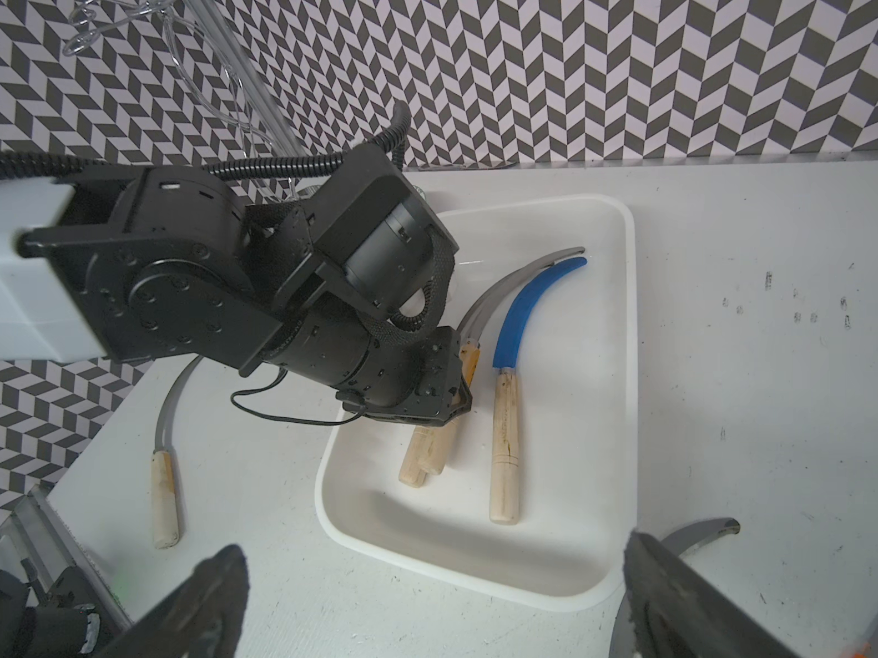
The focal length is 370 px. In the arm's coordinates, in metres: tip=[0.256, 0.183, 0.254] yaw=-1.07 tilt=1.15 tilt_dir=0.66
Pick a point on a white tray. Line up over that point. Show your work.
White tray: pixel (549, 563)
Where the gripper would land: (516, 619)
Gap right in the image ≈ 0.031 m
Gap up in the image ≈ 0.033 m
Image right, in the arm's axes = (cos(yaw), sin(yaw)) = (cos(-1.07), sin(-1.07)) = (0.480, -0.877)
Image up, in the arm's axes = (-sin(yaw), cos(yaw)) = (0.877, 0.480)
Move = gap right × image right + gap up × image up = 0.031 × (0.480, -0.877) + 0.033 × (0.877, 0.480) = (0.044, -0.011) m
Goal = tip + move = (0.256, 0.183) + (0.044, -0.011) = (0.300, 0.172) m
Length of the move = √(0.044² + (-0.011)²) = 0.045 m
Lined up to begin with (within 0.02 m)? 0.045 ≥ 0.02, so no
